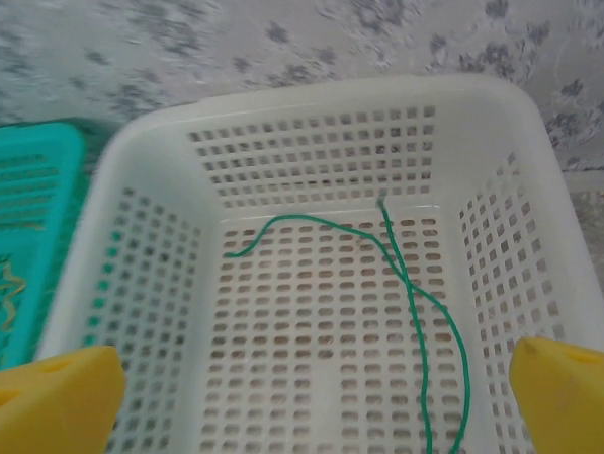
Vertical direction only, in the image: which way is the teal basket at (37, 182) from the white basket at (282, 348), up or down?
Up

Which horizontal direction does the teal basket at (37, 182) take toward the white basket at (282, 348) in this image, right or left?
Right

